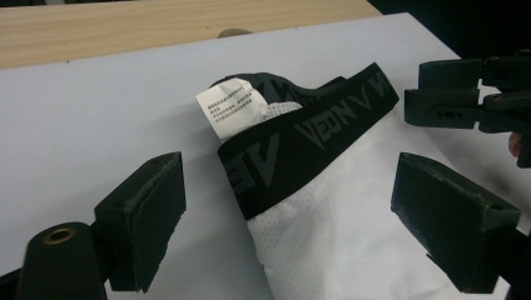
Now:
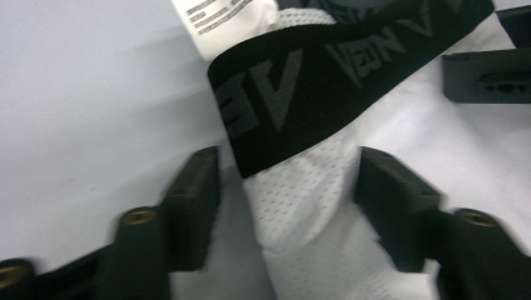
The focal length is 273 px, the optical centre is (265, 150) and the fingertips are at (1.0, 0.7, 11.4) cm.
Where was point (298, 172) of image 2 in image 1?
[283, 213]
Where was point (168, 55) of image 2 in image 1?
[182, 126]
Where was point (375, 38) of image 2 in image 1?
[335, 108]
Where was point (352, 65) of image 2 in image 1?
[316, 134]
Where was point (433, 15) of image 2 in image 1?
[369, 96]
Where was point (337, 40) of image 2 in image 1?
[303, 119]
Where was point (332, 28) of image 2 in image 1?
[300, 112]
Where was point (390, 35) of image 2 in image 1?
[345, 106]
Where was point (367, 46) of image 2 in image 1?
[329, 115]
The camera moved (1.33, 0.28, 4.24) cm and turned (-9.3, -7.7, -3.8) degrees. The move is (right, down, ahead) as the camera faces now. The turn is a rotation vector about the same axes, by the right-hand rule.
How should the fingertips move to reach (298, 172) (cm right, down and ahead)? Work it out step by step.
In image 1: (283, 213)
Lens distortion: small
With the camera's turn undone = (283, 213) rotated by (9.3, 7.7, 3.8) degrees = (317, 171)
Shift in x = 317 - 298 = 19 px
Pixels from centre = 317 - 265 = 52 px
Depth = (focal length * move right - pixels from centre * move ahead) / shift = (273 * 1.33 - 52 * 4.24) / 19 = (363.09 - 220.48) / 19 = 142.61 / 19 = 7.5 cm
Right of the camera = (x - centre x) * depth / focal length = (298 - 265) * 7.5 / 273 = 0.9 cm
Down from the camera = (y - centre y) * depth / focal length = (172 - 150) * 7.5 / 273 = 0.6 cm
From the fingertips = (right, down, depth) - fingertips = (0.9, 0.6, 7.5) - (1.0, 0.7, 11.4) = (-0.1, -0.1, -3.9) cm
Would the fingertips close on that exact spot? maybe
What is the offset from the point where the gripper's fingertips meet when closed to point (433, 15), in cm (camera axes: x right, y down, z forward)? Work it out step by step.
In image 1: (369, 96)
Lens distortion: small
With the camera's turn undone = (369, 96) rotated by (9.3, 7.7, 3.8) degrees = (425, 52)
Shift in y = 52 - 15 = 37 px
Pixels from centre = 52 - 150 = -98 px
Depth = (focal length * move down - pixels from centre * move ahead) / shift = (273 * 0.28 - (-98) * 4.24) / 37 = (76.44 - (-415.52)) / 37 = 491.96 / 37 = 13.3 cm
Right of the camera ~ 8.3 cm
Down from the camera ~ -6.7 cm
From the fingertips = (right, down, depth) - fingertips = (8.3, -6.7, 13.3) - (1.0, 0.7, 11.4) = (7.3, -7.4, 1.9) cm
Would the fingertips close on that exact spot? no
